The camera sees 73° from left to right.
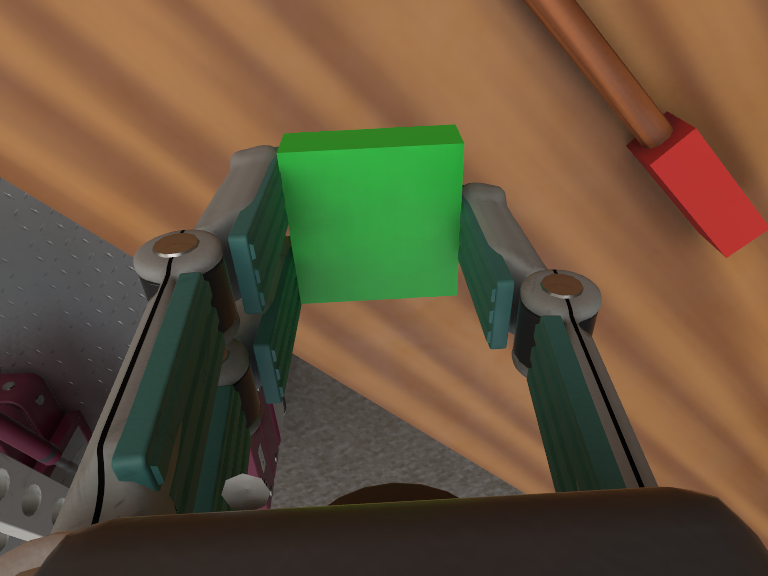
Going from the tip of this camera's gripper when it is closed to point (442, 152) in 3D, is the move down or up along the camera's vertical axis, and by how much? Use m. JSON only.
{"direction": "up", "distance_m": 0.023}

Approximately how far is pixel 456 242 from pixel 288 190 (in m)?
0.04

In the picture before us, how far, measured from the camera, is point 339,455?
1551 millimetres

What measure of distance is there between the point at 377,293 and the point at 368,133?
0.04m

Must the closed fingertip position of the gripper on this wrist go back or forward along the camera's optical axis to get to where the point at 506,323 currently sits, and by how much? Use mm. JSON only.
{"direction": "back", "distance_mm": 23}

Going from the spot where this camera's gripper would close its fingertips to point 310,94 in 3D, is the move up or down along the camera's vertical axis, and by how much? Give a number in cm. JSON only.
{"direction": "up", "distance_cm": 7.6}

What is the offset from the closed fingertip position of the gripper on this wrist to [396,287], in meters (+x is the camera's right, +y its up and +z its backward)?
(0.005, -0.009, -0.013)

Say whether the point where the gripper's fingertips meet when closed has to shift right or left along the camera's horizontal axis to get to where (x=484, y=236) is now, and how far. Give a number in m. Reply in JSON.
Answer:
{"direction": "right", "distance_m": 0.025}

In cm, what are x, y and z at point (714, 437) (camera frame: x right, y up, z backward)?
(24.1, -10.9, -38.1)

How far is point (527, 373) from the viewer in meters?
0.10

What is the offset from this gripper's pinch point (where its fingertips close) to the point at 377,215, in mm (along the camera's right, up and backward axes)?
(0, 9, 0)

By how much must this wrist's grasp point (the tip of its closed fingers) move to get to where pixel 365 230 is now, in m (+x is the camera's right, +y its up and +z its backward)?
(-0.003, 0.005, -0.003)

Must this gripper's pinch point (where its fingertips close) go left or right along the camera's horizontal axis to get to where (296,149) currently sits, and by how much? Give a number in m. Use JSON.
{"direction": "left", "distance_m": 0.019}

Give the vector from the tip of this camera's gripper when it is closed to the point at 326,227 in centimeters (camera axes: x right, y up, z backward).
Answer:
(-1.3, 0.6, -0.2)

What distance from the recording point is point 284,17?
0.21 metres

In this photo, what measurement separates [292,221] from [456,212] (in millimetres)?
42

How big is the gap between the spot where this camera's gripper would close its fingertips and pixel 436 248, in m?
0.02

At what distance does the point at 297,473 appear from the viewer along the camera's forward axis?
5.222 feet

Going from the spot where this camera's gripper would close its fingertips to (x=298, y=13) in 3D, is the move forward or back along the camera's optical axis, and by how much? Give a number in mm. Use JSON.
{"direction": "forward", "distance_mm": 80}

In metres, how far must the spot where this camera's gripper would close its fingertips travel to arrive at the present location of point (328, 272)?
0.02
